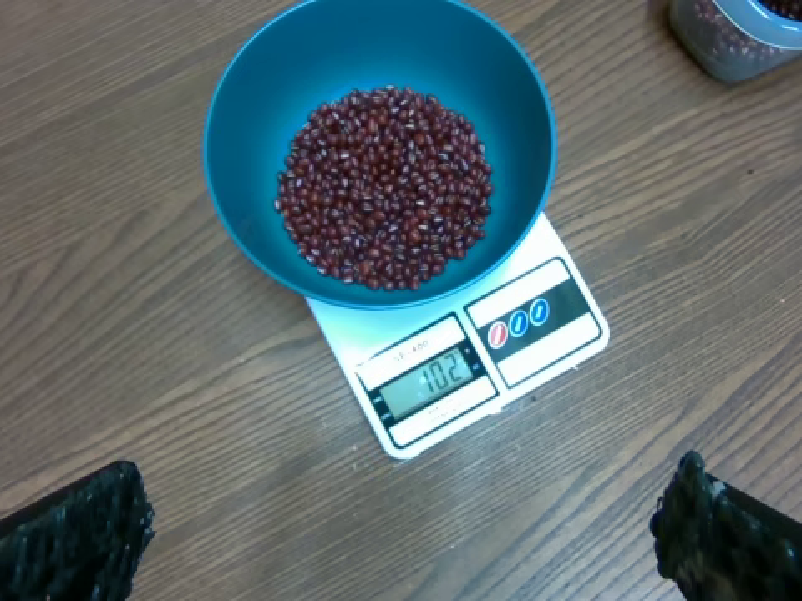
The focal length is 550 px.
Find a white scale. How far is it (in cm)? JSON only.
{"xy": [446, 358], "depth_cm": 31.8}
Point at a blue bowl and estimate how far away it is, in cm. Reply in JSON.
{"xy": [338, 47], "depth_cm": 30.0}
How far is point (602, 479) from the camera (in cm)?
32.2
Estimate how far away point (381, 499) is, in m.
0.319
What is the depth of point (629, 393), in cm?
33.2
